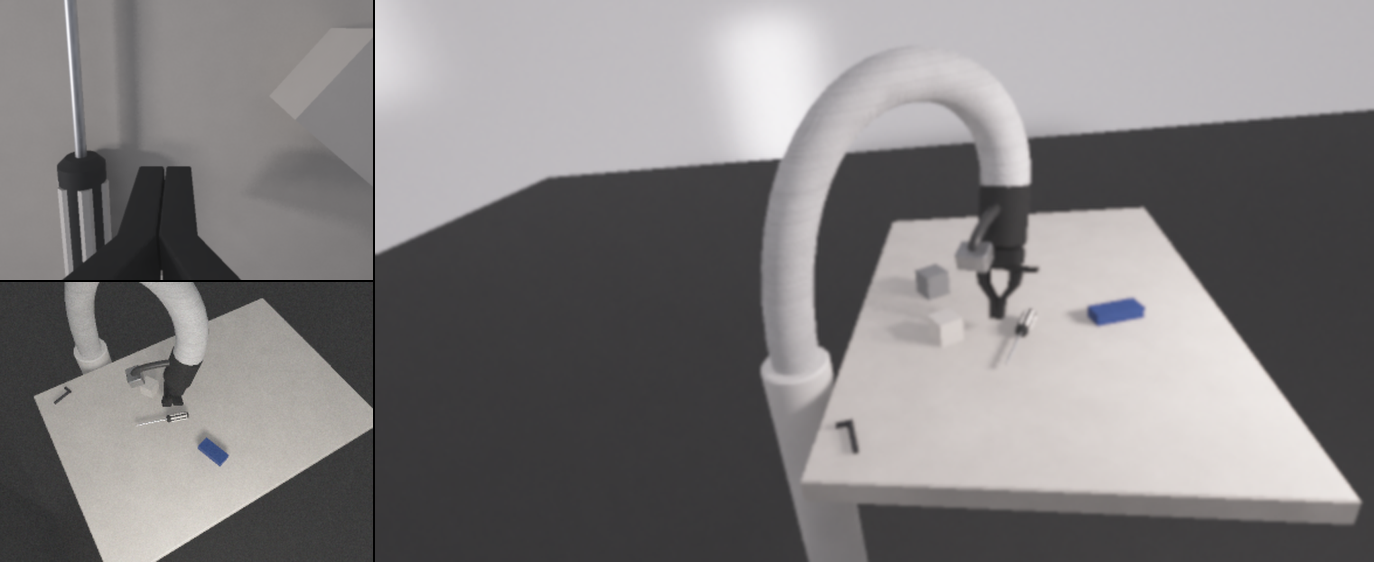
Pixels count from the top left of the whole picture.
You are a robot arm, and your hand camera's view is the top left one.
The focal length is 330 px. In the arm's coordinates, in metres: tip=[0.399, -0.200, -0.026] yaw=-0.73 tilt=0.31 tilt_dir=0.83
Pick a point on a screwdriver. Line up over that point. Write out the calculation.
Screwdriver: pixel (81, 164)
Where the gripper would land: (171, 162)
Gap right in the image ≈ -0.031 m
Gap up in the image ≈ 0.007 m
Image right, in the arm's axes = (cos(yaw), sin(yaw)) = (cos(-0.73), sin(-0.73)) = (0.745, -0.667)
Image up, in the arm's axes = (-sin(yaw), cos(yaw)) = (0.667, 0.745)
Move = gap right * image right + gap up * image up = -0.031 * (0.745, -0.667) + 0.007 * (0.667, 0.745) = (-0.018, 0.026) m
New position = tip + move = (0.399, -0.200) + (-0.018, 0.026) = (0.381, -0.174) m
Distance to move = sqrt((-0.018)^2 + 0.026^2) = 0.032 m
Already lined up (within 0.02 m)? 0.032 >= 0.02, so no
